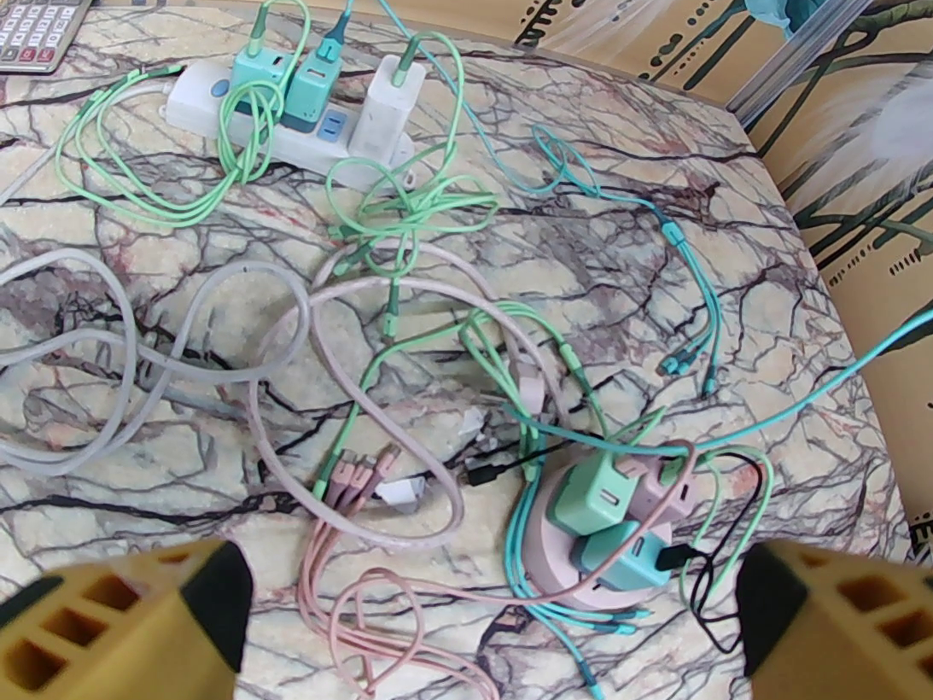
Q: Give the horizontal offset in the image from the fingertips to the white power strip.
A: Left by 19.4 centimeters.
Q: The white plug at (x=388, y=105), relative to the gripper: left side or right side?
A: Left.
Q: Estimate the camera's range to the white plug at (x=388, y=105).
A: 33.7 centimeters.
